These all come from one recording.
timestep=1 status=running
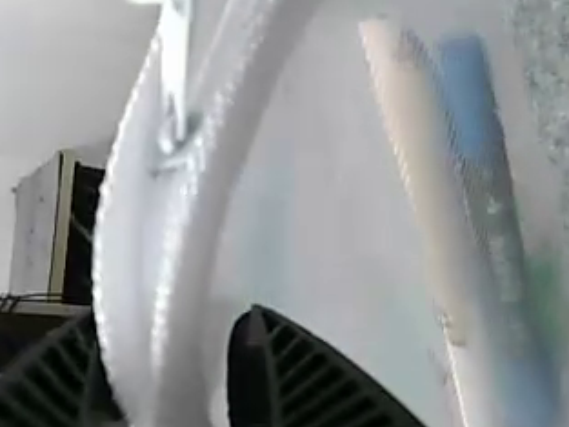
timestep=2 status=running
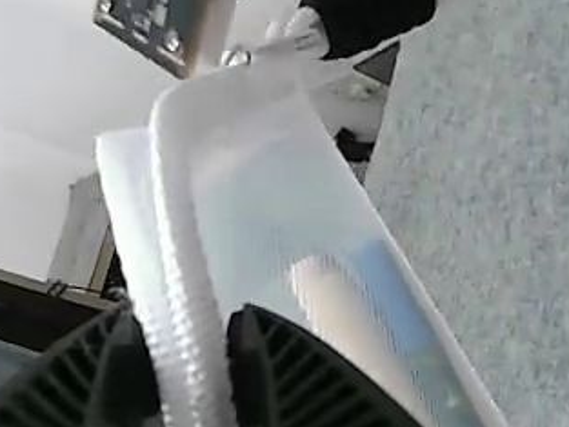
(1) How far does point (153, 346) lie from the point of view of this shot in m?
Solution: 0.12 meters.
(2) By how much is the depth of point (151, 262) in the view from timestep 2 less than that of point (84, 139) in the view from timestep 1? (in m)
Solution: 1.55 meters.
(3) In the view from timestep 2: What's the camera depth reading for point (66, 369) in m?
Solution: 0.11 meters.
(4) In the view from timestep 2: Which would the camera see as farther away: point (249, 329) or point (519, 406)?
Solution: Point (519, 406).
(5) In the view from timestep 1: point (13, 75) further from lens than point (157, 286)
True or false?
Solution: True.
